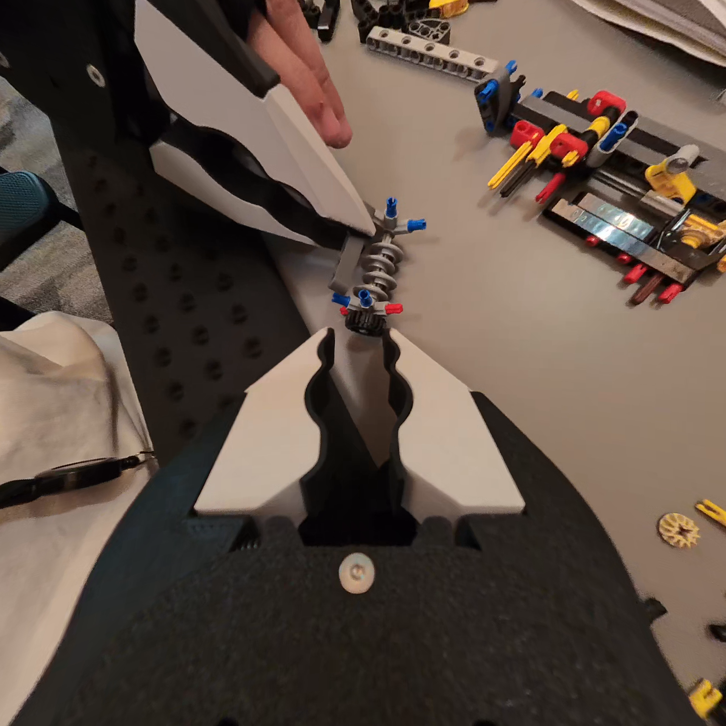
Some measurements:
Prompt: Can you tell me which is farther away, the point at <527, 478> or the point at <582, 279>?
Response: point at <582, 279>

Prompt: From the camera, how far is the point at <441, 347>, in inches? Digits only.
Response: 6.2

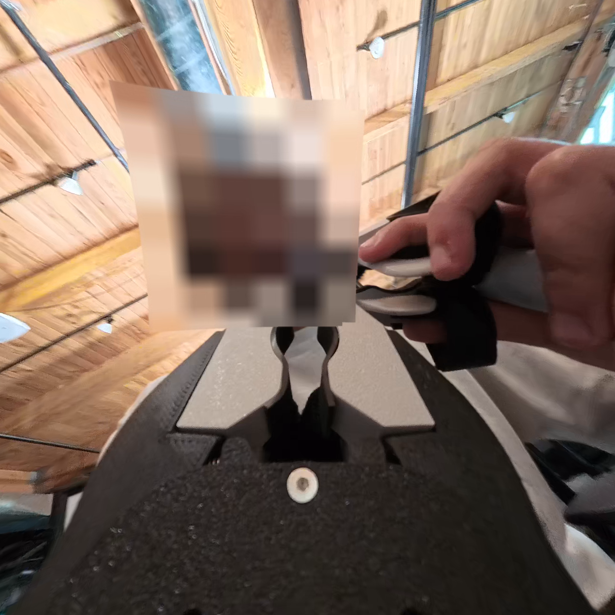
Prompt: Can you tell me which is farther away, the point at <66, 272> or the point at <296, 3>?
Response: point at <66, 272>

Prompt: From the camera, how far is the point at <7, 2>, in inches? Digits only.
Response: 45.4

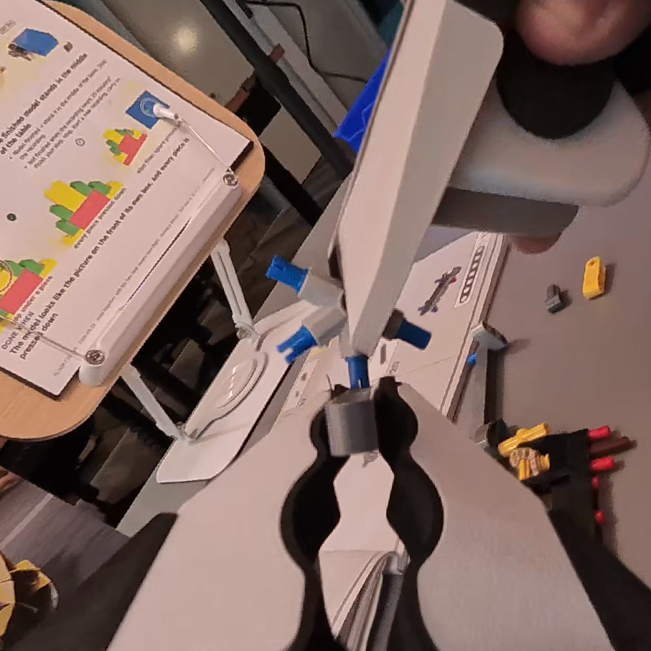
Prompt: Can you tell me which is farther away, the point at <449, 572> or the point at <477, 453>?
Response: point at <477, 453>

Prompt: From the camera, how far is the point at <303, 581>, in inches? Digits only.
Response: 3.0

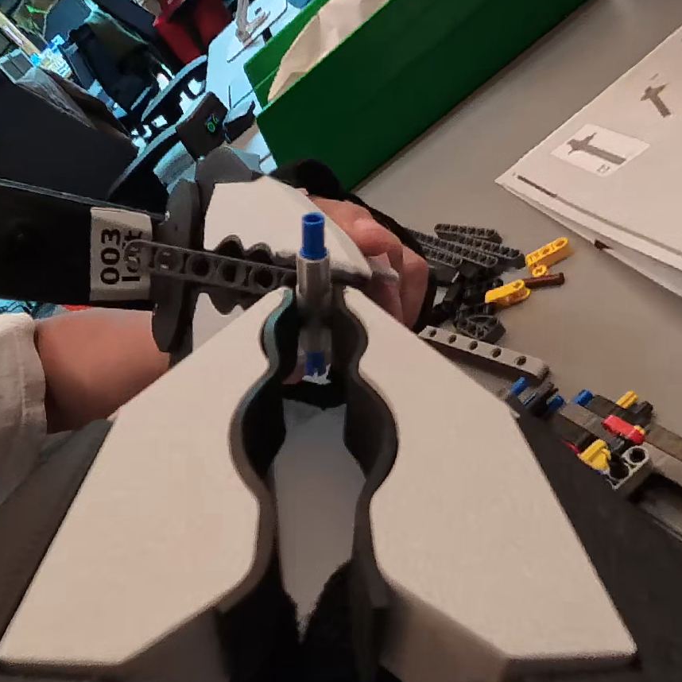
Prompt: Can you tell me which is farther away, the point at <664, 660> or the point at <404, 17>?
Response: point at <404, 17>

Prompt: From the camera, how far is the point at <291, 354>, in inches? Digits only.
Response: 5.1

